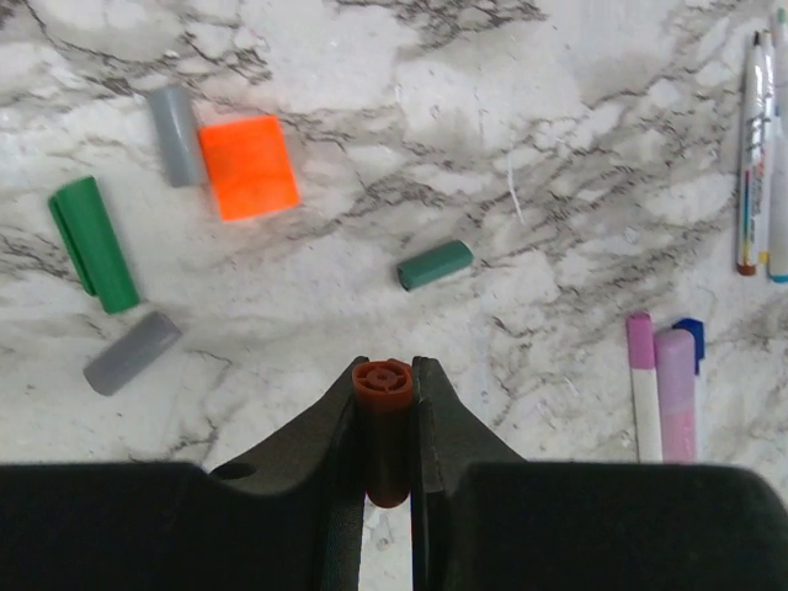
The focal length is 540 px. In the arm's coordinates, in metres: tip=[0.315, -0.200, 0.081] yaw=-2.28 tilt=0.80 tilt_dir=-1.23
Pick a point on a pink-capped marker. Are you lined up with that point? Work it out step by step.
Pink-capped marker: at (640, 323)
Spot straight below the gripper: (317, 317)
Gap right in the picture ≈ 0.175 m
Gap up in the picture ≈ -0.021 m
Picture right, in the arm's axes = (cos(yaw), sin(yaw)) = (cos(-2.28), sin(-2.28)) = (-0.651, -0.759)
Picture up, in the arm's axes = (-sin(yaw), cos(yaw)) = (0.759, -0.651)
Move = gap right × picture right + gap up × picture up = 0.175 × (-0.651, -0.759) + (-0.021) × (0.759, -0.651) = (-0.130, -0.119) m
Target = tip + move = (0.315, -0.200) + (-0.130, -0.119) = (0.185, -0.319) m
Distance to move = √((-0.130)² + (-0.119)²) = 0.176 m
Lined up (within 0.02 m)? 0.176 ≥ 0.02, so no
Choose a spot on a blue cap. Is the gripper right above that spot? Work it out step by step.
Blue cap: at (691, 325)
Spot straight below the gripper: (317, 317)
Gap right in the picture ≈ 0.214 m
Gap up in the picture ≈ -0.026 m
Picture right, in the arm's axes = (cos(yaw), sin(yaw)) = (cos(-2.28), sin(-2.28)) = (-0.651, -0.759)
Picture up, in the arm's axes = (-sin(yaw), cos(yaw)) = (0.759, -0.651)
Move = gap right × picture right + gap up × picture up = 0.214 × (-0.651, -0.759) + (-0.026) × (0.759, -0.651) = (-0.159, -0.145) m
Target = tip + move = (0.315, -0.200) + (-0.159, -0.145) = (0.156, -0.345) m
Distance to move = √((-0.159)² + (-0.145)²) = 0.215 m
Lined up (within 0.02 m)? 0.215 ≥ 0.02, so no
